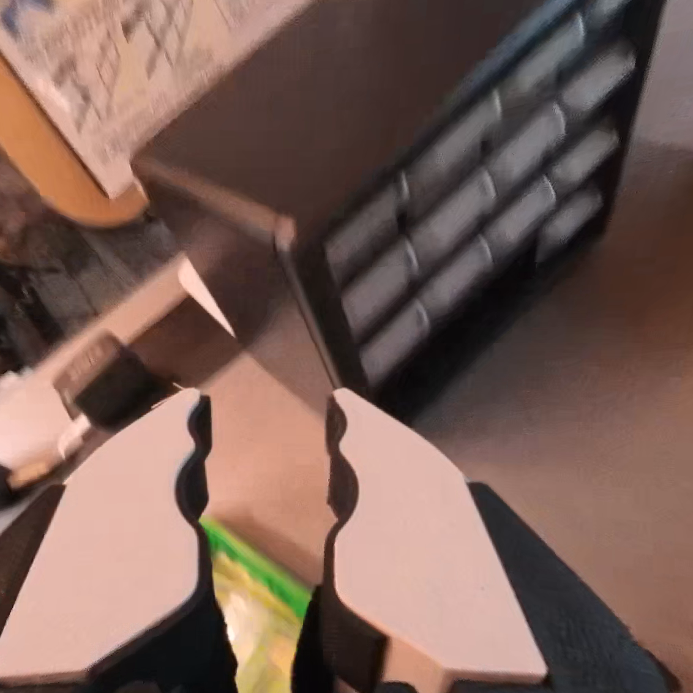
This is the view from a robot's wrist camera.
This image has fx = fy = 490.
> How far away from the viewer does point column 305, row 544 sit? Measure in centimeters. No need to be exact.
Roughly 34 centimeters
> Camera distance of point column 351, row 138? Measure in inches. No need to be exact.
Roughly 10 inches
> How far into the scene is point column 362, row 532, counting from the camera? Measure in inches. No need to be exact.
Roughly 3 inches
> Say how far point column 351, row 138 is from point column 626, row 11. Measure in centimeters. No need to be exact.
Roughly 18 centimeters
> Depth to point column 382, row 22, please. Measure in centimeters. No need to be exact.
Roughly 30 centimeters
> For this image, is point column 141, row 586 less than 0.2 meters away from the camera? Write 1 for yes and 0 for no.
1
